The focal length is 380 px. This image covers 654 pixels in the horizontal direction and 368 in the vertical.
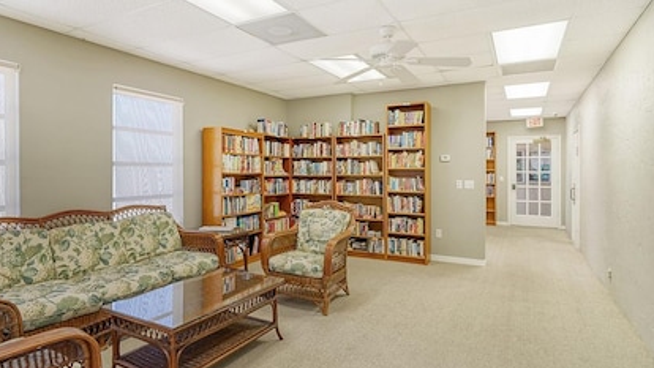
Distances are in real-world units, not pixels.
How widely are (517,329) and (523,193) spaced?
6709 millimetres

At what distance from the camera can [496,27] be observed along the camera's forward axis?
328 centimetres

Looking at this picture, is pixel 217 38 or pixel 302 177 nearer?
pixel 217 38

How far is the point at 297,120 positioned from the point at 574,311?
4.57 m

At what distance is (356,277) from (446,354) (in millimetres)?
1991

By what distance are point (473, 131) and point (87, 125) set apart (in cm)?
478

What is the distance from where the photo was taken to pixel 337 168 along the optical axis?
19.8ft

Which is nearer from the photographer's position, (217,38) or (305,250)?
(217,38)

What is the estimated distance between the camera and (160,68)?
4.18 meters

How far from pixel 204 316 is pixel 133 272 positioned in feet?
3.89

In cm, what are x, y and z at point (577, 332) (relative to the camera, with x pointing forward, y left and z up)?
(321, -197, -117)

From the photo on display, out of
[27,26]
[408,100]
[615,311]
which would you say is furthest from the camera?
[408,100]

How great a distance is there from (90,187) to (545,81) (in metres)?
5.71

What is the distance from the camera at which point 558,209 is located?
8783 millimetres

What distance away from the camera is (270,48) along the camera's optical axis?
3.74 meters

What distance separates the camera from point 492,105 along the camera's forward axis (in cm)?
716

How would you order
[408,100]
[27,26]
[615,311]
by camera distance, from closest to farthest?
[27,26] < [615,311] < [408,100]

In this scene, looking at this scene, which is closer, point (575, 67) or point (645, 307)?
point (645, 307)

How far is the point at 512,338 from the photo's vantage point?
3.07 m

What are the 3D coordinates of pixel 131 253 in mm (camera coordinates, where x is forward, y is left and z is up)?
(3376, 1812, -635)

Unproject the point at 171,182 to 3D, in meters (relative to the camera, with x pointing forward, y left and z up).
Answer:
(4.48, 1.92, 0.03)

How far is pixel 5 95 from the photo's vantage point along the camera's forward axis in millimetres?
2881

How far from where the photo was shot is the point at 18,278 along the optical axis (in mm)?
2622
